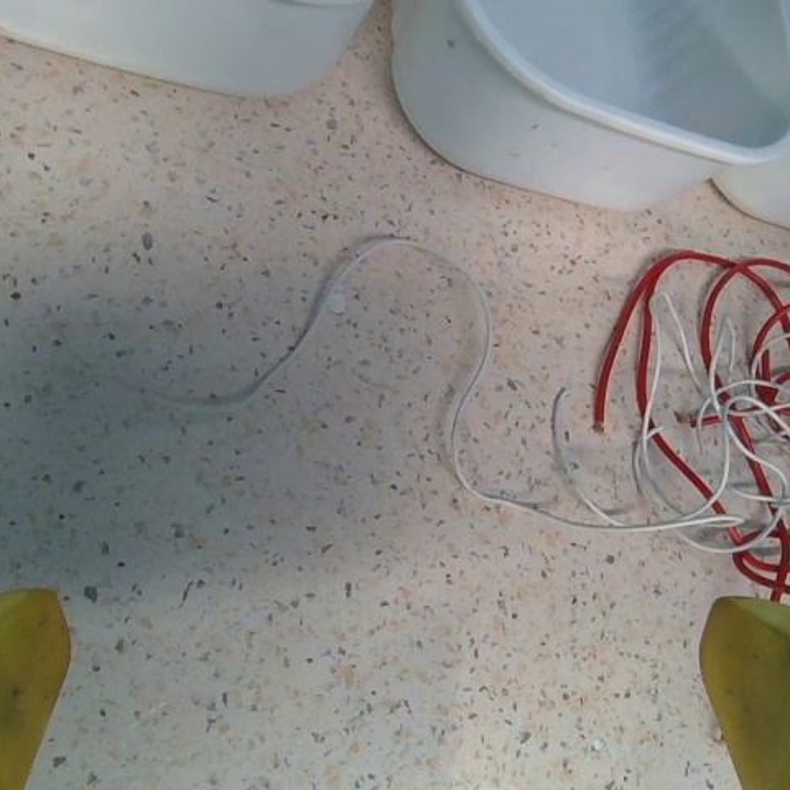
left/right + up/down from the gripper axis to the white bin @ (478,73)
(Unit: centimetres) 2.9 centimeters right / 7.2 centimeters up.
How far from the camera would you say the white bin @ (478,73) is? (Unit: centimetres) 20.2 centimeters.
